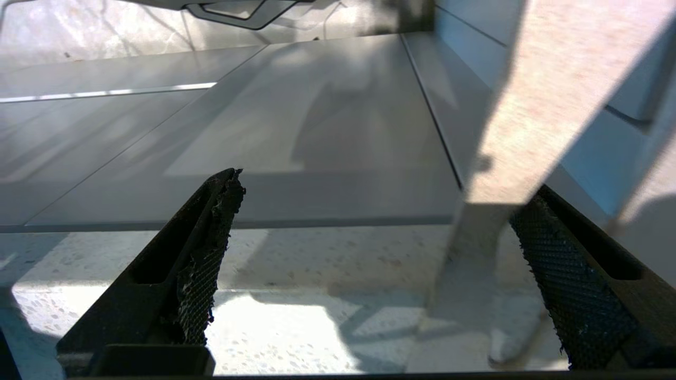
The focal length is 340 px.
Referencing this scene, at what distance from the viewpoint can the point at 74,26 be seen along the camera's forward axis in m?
0.863

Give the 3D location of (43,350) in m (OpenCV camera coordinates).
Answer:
(-0.158, 0.085, 0.180)

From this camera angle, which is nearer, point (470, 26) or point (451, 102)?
point (451, 102)

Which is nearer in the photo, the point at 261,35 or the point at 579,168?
the point at 579,168

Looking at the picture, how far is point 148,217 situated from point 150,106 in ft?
0.964

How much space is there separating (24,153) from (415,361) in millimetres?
431

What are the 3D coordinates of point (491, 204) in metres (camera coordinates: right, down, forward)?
(0.047, 0.004, 0.104)

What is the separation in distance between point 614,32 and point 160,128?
0.407 meters

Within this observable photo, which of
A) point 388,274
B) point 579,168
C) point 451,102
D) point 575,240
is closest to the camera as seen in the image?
point 575,240

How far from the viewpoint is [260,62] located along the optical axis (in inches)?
25.61

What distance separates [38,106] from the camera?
20.04 inches

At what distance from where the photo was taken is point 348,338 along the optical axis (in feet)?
0.504

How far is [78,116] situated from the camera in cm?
44.7

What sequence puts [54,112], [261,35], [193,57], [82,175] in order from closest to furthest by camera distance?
1. [82,175]
2. [54,112]
3. [193,57]
4. [261,35]

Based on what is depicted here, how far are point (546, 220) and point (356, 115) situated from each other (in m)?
0.292

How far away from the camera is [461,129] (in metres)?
0.313

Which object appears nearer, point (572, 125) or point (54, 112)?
point (572, 125)

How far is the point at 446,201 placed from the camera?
22.1 centimetres

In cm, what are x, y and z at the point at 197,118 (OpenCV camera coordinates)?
(-16.7, -8.6, 40.1)

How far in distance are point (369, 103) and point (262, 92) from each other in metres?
0.164

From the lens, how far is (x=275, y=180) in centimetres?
26.2

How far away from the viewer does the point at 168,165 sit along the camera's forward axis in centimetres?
29.9

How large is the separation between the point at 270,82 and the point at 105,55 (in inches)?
26.89
